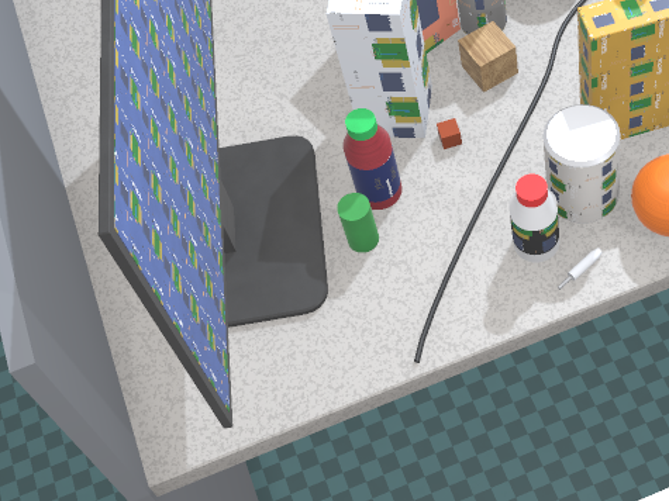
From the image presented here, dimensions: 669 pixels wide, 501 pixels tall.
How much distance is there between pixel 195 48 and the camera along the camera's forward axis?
1258 mm

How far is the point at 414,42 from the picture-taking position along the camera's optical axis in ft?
4.275

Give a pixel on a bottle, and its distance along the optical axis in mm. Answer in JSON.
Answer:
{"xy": [534, 220], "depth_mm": 1224}

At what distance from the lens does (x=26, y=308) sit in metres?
1.030

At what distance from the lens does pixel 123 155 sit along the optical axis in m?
0.925

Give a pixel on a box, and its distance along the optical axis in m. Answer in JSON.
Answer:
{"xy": [380, 42], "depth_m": 1.258}

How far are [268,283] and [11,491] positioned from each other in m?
1.074

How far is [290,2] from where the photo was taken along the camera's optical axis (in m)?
1.523

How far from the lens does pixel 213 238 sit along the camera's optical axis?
46.88 inches

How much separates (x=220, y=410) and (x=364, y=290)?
255mm

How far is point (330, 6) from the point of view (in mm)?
1236

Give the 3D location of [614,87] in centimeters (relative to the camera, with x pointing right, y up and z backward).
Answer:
(27.8, 16.2, -126.4)

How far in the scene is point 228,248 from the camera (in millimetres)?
1340

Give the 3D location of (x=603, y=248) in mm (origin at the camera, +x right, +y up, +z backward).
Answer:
(270, 2, -1282)
